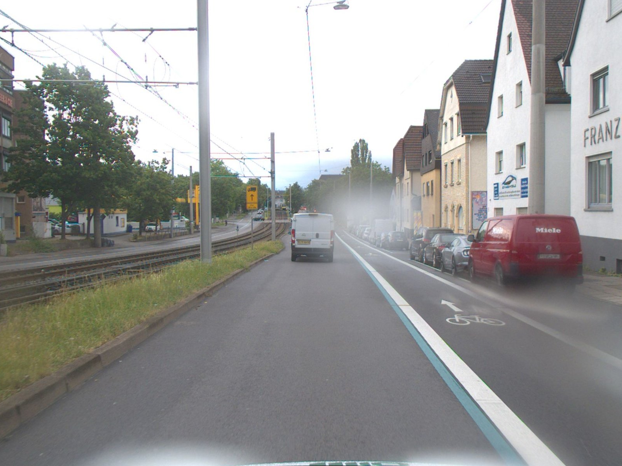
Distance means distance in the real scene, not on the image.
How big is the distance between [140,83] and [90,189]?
34.3m

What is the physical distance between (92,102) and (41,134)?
4.91 m

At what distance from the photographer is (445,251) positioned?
23617 mm

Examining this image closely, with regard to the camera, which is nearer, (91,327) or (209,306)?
(91,327)

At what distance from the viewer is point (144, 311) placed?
396 inches

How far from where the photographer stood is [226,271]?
1896 cm

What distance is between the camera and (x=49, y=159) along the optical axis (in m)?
53.5

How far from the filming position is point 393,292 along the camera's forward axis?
1557 cm

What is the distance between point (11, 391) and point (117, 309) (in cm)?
430

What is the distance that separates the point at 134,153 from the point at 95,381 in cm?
5208

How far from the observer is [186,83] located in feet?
64.4

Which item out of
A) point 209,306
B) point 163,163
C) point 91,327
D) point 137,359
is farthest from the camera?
point 163,163

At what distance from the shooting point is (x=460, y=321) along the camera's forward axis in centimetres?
1063

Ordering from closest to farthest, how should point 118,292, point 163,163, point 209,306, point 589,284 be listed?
point 118,292, point 209,306, point 589,284, point 163,163

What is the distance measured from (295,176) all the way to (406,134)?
46183 millimetres

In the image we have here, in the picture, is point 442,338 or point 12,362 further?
point 442,338

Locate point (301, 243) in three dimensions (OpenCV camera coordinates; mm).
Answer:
(-432, 474, 28899)

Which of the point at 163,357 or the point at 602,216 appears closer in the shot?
the point at 163,357

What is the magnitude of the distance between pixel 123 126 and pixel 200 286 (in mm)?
49907

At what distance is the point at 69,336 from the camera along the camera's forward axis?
24.5ft

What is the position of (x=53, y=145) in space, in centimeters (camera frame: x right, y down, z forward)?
(-2150, -696, 5293)

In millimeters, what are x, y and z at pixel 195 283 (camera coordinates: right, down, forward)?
(-2690, 1134, 14750)

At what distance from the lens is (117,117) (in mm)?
53579
